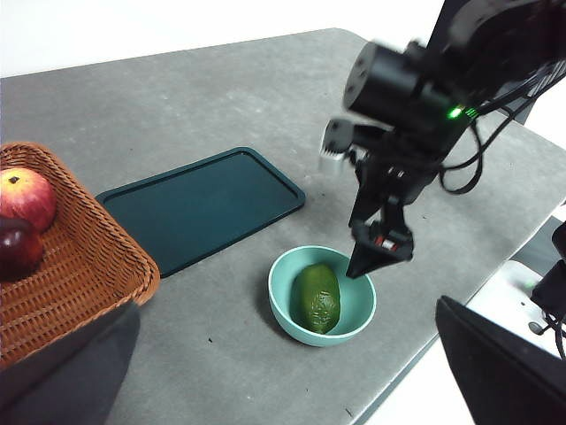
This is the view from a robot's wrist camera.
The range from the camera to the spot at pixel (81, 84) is 29.5 inches.
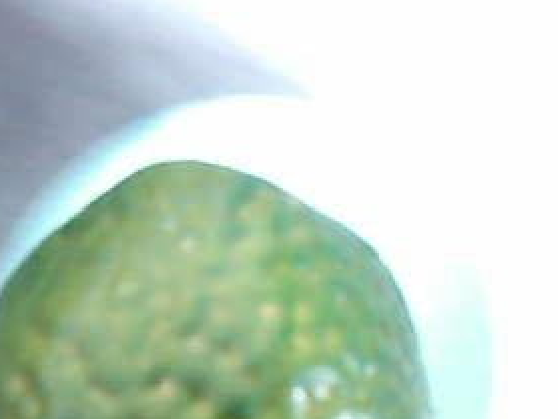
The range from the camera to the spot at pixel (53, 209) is 9.5 inches.
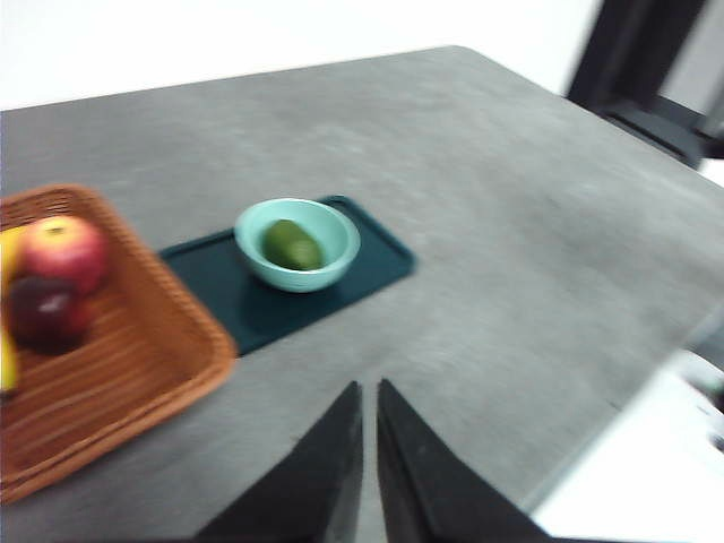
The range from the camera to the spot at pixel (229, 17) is 33.6 inches.
